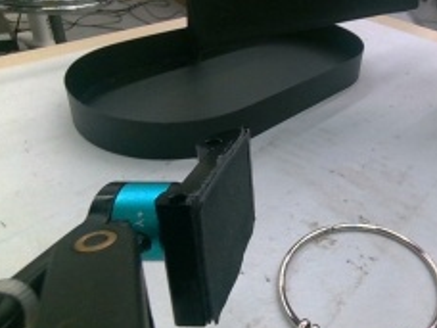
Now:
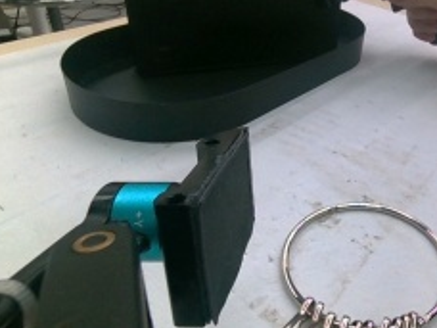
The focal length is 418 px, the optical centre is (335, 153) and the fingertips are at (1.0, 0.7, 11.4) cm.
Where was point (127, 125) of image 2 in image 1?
[128, 141]
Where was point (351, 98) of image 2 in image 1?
[349, 116]
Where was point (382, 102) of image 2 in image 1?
[379, 121]
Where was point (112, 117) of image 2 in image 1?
[113, 133]
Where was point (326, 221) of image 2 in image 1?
[322, 242]
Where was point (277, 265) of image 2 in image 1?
[274, 286]
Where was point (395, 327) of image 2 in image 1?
out of view
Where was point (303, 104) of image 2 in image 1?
[302, 122]
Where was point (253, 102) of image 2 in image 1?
[254, 119]
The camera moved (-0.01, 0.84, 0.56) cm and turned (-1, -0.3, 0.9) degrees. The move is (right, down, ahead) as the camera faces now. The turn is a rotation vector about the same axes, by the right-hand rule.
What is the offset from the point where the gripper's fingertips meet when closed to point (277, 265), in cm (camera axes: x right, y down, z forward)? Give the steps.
Same point in image 1: (274, 286)
Lens distortion: small
Without the rotation = (274, 286) rotated by (1, 0.3, -0.9) degrees = (279, 279)
Shift in y = 279 - 265 = 14 px
Pixels from centre = 279 - 153 = 126 px
Depth = (focal length * move down - pixels from centre * move ahead) / shift = (418 * 0.84 - 126 * 0.56) / 14 = (351.12 - 70.56) / 14 = 280.56 / 14 = 20.0 cm
Right of the camera = (x - centre x) * depth / focal length = (277 - 335) * 20.0 / 418 = -2.8 cm
Down from the camera = (y - centre y) * depth / focal length = (265 - 153) * 20.0 / 418 = 5.4 cm
Offset = (right, down, depth) - fingertips = (-2.8, 5.4, 20.0) - (1.0, 0.7, 11.4) = (-3.8, 4.7, 8.6) cm
Is that point where the fingertips would close? no
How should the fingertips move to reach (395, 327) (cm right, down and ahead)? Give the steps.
Same point in image 1: out of view, so can't triangulate
Depth ≈ 18.0 cm
Right of the camera = (x - centre x) * depth / focal length = (395 - 335) * 18.0 / 418 = 2.6 cm
Down from the camera = (y - centre y) * depth / focal length = (327 - 153) * 18.0 / 418 = 7.5 cm
Offset = (right, down, depth) - fingertips = (2.6, 7.5, 18.0) - (1.0, 0.7, 11.4) = (1.6, 6.8, 6.6) cm
Is that point where the fingertips would close? no
